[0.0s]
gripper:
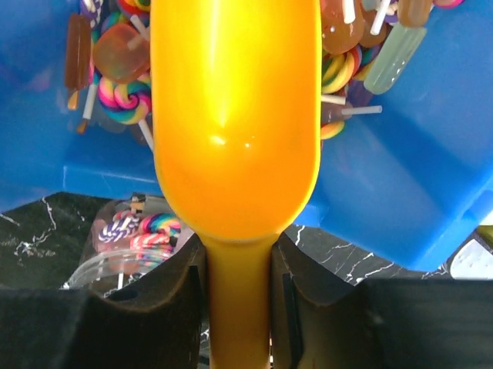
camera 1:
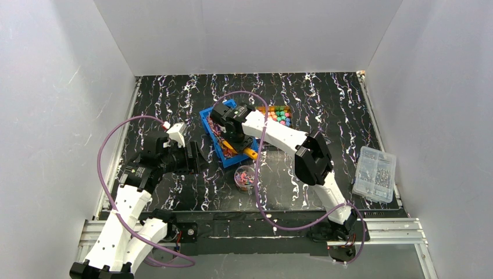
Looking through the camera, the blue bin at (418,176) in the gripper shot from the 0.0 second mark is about 11.9 centimeters away.
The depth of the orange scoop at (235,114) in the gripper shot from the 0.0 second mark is 13.1 centimeters.
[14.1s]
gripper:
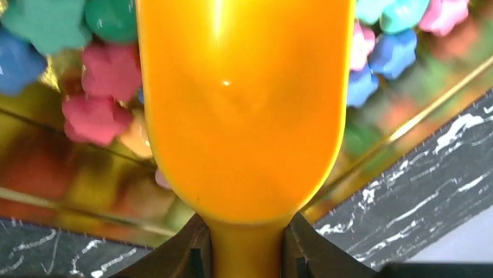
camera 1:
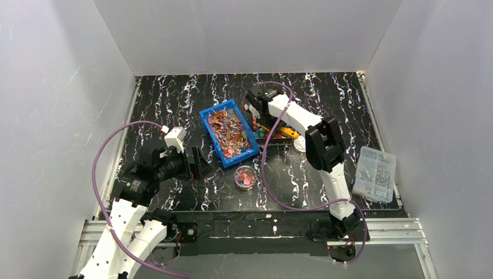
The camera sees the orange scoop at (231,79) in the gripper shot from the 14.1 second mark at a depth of 12.4 centimeters.
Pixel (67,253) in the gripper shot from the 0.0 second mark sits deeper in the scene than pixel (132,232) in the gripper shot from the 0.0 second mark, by 3.4 centimeters.
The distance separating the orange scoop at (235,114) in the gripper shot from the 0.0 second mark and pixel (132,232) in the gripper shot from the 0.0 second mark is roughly 12.1 centimeters.
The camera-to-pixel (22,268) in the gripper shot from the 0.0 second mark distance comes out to 25.1 centimeters.
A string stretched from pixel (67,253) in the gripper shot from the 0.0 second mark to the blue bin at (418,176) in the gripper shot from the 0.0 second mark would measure 23.9 centimeters.
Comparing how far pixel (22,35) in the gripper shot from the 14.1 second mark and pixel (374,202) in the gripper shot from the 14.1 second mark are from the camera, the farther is pixel (374,202) in the gripper shot from the 14.1 second mark.
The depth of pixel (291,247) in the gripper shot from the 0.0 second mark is 11.1 centimeters.
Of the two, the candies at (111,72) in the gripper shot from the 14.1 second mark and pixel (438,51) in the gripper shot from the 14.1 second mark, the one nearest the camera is the candies at (111,72) in the gripper shot from the 14.1 second mark.
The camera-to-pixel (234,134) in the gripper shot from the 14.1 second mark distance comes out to 12.4 centimeters.
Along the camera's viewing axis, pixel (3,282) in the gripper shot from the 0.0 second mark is 25.7 centimeters out.
